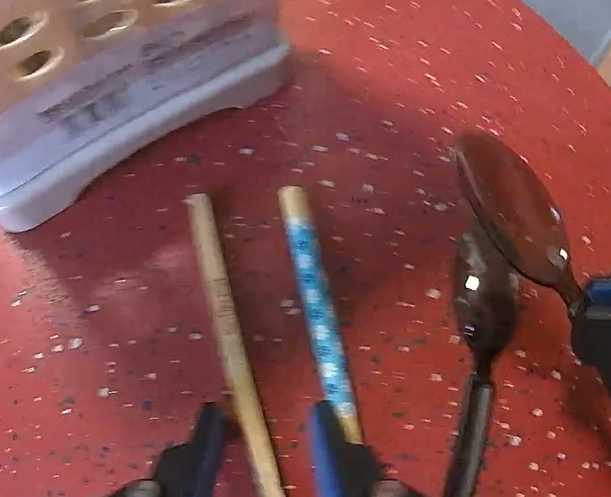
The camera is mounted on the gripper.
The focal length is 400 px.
What is the distance between the camera and the beige utensil holder at (x=105, y=25)?
A: 150 millimetres
B: 103 millimetres
B
The beige utensil holder at (x=105, y=25) is how far from the spot at (x=265, y=371)?
A: 539 millimetres
B: 268 millimetres
C: 133 millimetres
D: 1084 millimetres
C
Which is nearer to the camera, would you say: the spot at (x=364, y=2) or the spot at (x=501, y=291)?
A: the spot at (x=364, y=2)
B: the spot at (x=501, y=291)
B
Say the depth of the spot at (x=220, y=362).
A: 428 millimetres
B: 248 millimetres
C: 144 millimetres
D: 738 millimetres
C
Which is closer: the spot at (x=103, y=20), the spot at (x=265, y=371)?
A: the spot at (x=103, y=20)
B: the spot at (x=265, y=371)
A
